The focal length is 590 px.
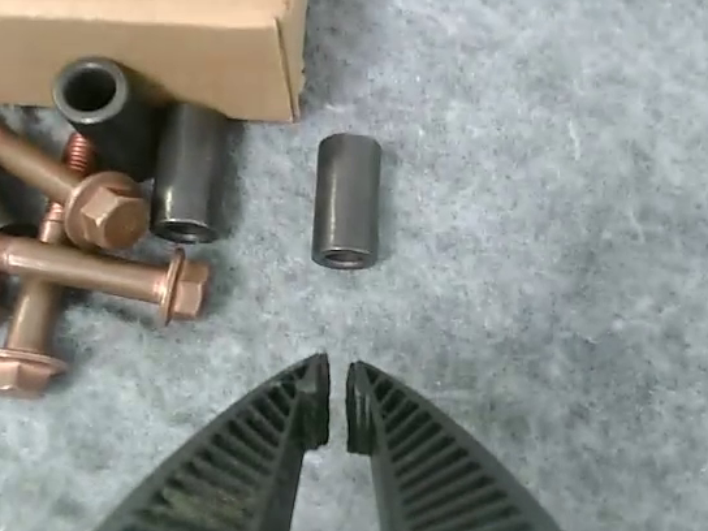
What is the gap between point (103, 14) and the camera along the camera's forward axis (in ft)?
0.458

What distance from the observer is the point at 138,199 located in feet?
0.495

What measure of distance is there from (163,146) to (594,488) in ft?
0.485

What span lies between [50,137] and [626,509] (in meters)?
0.194

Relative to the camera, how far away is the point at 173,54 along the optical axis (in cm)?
15.0

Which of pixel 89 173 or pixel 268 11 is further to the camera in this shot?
pixel 89 173

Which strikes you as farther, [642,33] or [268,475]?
[642,33]

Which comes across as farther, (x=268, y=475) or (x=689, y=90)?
(x=689, y=90)

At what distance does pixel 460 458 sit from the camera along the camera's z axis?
0.096 metres

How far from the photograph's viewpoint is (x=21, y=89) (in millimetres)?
171

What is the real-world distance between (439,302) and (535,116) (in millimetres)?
70

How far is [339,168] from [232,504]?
100 millimetres

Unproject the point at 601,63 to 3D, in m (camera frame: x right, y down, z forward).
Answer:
(0.082, -0.067, 0.192)

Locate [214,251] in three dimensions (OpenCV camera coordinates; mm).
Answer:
(-41, -4, 174)

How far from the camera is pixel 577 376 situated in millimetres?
160

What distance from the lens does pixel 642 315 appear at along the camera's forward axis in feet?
0.542

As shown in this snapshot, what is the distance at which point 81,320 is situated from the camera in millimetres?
166
